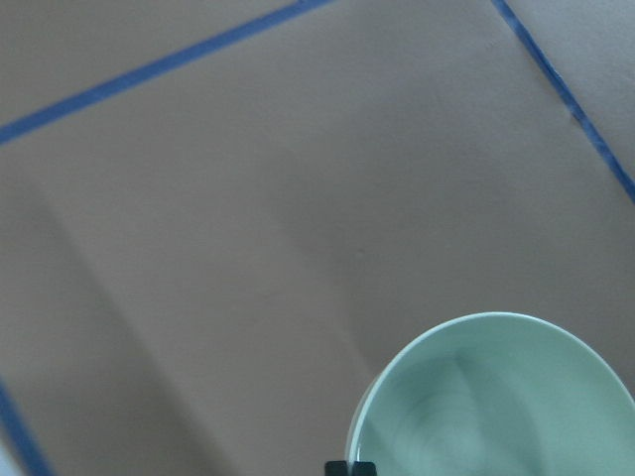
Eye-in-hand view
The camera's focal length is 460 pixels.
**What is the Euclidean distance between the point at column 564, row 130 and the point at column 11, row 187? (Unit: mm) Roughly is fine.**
362

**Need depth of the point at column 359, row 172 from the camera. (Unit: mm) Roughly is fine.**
298

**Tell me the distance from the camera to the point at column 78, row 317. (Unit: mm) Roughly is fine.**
253

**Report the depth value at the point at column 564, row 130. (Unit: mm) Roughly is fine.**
333

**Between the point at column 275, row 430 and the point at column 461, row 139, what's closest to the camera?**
point at column 275, row 430

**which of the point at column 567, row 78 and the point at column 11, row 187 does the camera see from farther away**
point at column 567, row 78

